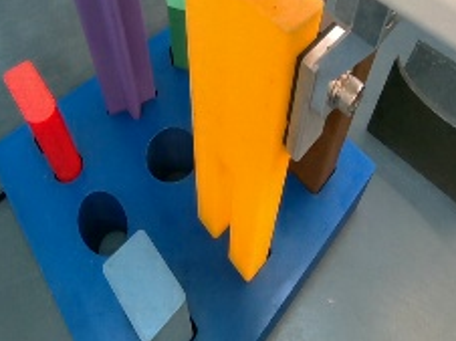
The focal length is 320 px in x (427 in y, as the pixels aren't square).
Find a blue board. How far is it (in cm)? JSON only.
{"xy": [231, 317], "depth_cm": 20.1}
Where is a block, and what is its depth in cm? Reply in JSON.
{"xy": [144, 285], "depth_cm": 15.8}
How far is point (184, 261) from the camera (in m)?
0.218
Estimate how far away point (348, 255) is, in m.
0.277
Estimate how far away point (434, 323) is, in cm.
25.2
